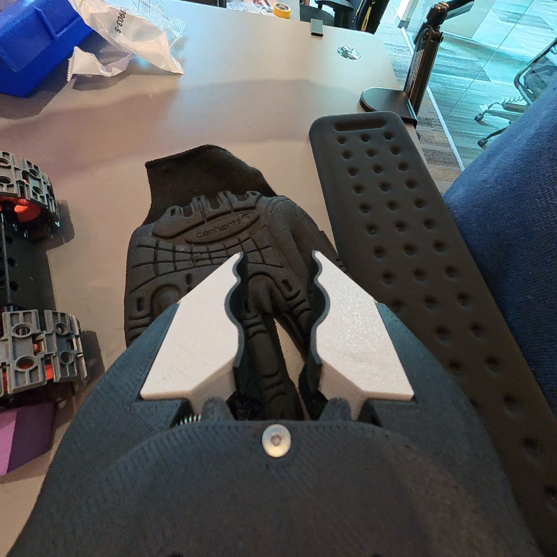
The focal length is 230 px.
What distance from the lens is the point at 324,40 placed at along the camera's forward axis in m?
0.355

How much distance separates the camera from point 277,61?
1.033 ft

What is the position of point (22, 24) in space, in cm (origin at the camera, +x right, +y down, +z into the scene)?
(-21.8, -21.7, 20.0)

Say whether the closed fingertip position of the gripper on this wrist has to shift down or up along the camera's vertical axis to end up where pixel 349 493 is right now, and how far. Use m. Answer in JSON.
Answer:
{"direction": "down", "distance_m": 0.054}

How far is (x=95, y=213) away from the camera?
0.187 m

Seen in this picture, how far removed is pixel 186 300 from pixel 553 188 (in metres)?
0.209

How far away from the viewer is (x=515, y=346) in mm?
152

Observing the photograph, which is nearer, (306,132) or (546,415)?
(546,415)

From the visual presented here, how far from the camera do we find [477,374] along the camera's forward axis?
0.474 feet

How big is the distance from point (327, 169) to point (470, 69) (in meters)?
4.060

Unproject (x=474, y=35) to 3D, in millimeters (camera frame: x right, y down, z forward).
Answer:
(2539, -3144, 3027)

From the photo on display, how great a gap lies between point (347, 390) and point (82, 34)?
1.429ft

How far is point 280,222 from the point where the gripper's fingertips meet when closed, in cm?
3.0

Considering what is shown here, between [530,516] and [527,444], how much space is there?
0.106 feet

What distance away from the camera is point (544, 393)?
0.146m

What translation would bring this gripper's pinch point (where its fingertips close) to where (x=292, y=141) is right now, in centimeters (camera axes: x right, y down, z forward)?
(1.5, -13.3, 10.1)

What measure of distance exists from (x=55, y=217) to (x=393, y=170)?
271 mm

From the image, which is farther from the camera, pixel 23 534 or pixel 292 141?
pixel 292 141

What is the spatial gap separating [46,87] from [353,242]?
13.60 inches

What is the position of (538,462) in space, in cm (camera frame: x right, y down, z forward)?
(14.1, 10.0, 12.7)

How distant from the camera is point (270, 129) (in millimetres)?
256

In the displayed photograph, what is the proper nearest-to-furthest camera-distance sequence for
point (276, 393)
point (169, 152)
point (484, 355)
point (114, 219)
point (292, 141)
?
point (276, 393), point (484, 355), point (114, 219), point (169, 152), point (292, 141)

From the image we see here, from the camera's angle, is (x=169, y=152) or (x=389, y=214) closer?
(x=389, y=214)

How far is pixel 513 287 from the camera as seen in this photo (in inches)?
6.25

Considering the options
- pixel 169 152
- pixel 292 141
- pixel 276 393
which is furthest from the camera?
pixel 292 141

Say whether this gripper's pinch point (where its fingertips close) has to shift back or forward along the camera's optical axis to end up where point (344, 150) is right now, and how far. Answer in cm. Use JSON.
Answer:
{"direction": "forward", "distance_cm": 7.4}

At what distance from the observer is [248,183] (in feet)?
0.644
